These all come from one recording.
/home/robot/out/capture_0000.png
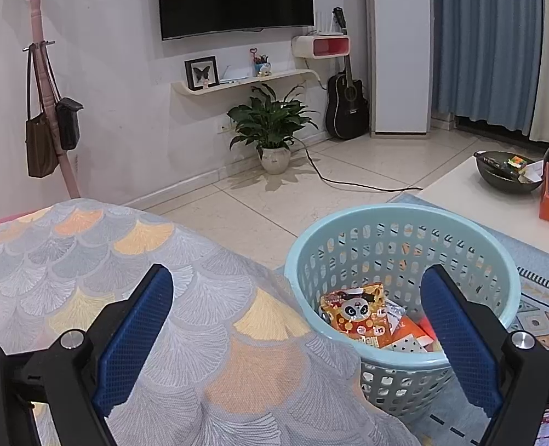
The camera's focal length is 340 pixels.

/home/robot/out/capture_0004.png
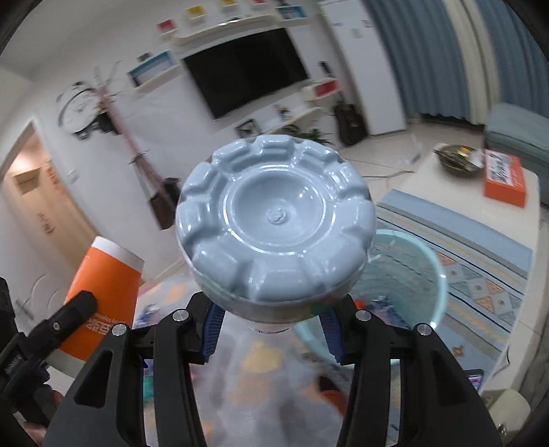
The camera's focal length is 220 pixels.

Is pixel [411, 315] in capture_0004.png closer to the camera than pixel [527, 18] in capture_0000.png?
Yes.
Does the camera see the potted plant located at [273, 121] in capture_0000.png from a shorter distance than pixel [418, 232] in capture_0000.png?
No.
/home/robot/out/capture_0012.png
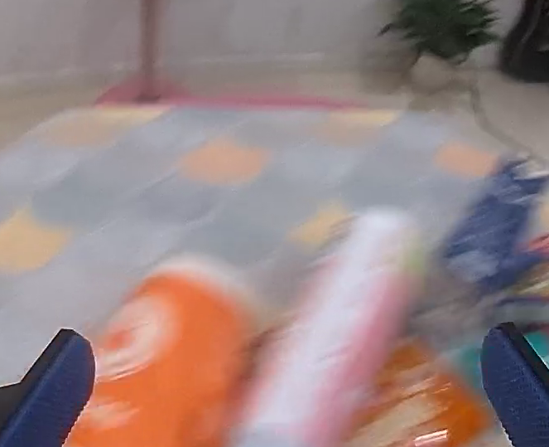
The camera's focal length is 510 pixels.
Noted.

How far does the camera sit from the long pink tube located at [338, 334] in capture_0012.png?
Roughly 0.20 m.
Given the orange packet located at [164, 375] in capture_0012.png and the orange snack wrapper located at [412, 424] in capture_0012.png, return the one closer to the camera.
The orange packet.
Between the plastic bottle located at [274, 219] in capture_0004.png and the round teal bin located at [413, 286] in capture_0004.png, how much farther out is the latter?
Roughly 0.29 m.
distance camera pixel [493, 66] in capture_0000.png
Roughly 1.93 m.
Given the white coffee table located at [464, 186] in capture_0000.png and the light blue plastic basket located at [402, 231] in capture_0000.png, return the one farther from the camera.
The white coffee table.
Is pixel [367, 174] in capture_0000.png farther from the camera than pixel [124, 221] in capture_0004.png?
Yes.
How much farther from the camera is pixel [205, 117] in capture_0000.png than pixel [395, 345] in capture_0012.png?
1.60 m.
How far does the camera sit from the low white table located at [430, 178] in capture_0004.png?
Roughly 0.76 m.
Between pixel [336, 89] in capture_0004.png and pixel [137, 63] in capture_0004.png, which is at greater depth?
Pixel [336, 89] in capture_0004.png.
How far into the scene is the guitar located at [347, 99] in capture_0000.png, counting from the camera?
Roughly 2.37 m.
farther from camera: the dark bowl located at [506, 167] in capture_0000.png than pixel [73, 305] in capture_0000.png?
Yes.
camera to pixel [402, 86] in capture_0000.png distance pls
Roughly 2.23 m.
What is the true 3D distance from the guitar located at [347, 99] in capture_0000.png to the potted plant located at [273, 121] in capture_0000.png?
Roughly 0.84 m.
